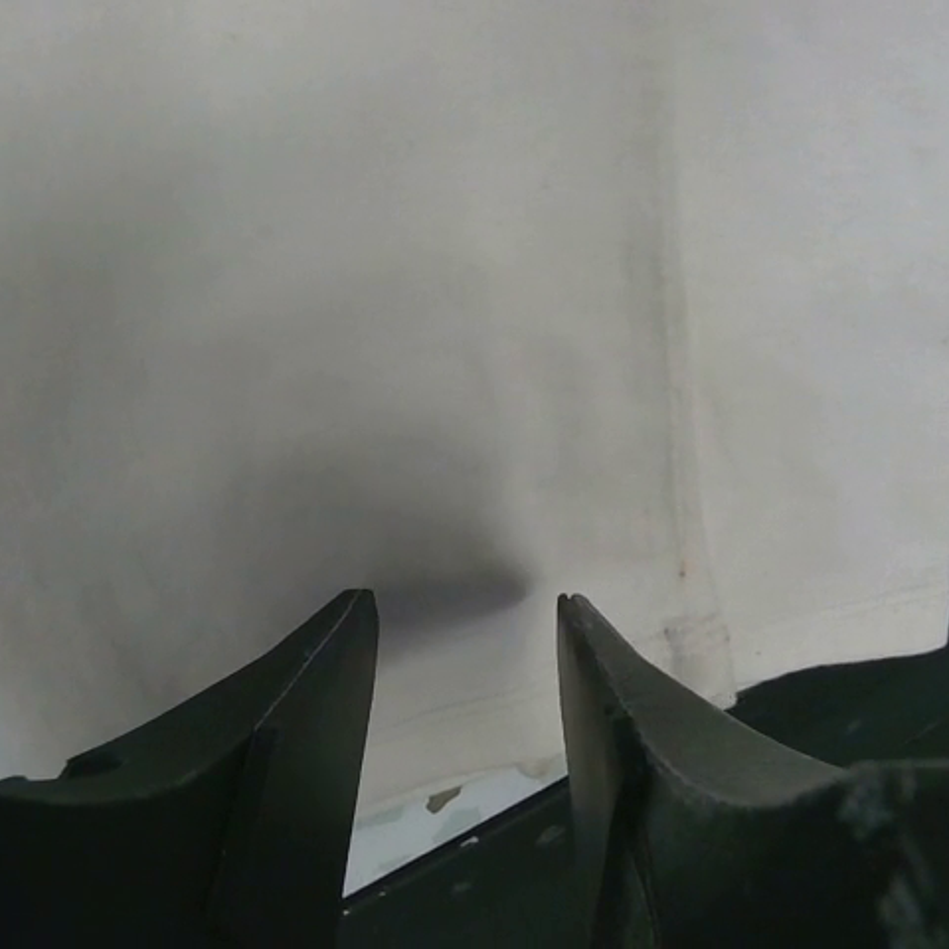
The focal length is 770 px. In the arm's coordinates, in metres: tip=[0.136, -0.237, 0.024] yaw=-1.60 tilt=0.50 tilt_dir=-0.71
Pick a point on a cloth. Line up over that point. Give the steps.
Cloth: at (475, 311)
Where the gripper would land: (440, 561)
Error right in the picture ≈ 0.007 m
Error up in the picture ≈ 0.053 m
Picture right, in the arm's axes = (cos(yaw), sin(yaw)) = (cos(-1.60), sin(-1.60)) = (-0.029, -1.000)
Picture up, in the arm's axes = (-sin(yaw), cos(yaw)) = (1.000, -0.029)
Move = error right · picture right + error up · picture up = 0.007 · (-0.029, -1.000) + 0.053 · (1.000, -0.029) = (0.053, -0.009) m
Goal = tip + move = (0.136, -0.237) + (0.053, -0.009) = (0.189, -0.246) m
Length of the move = √(0.053² + (-0.009)²) = 0.054 m
Lined up before moving (within 0.02 m)? 0.054 ≥ 0.02, so no
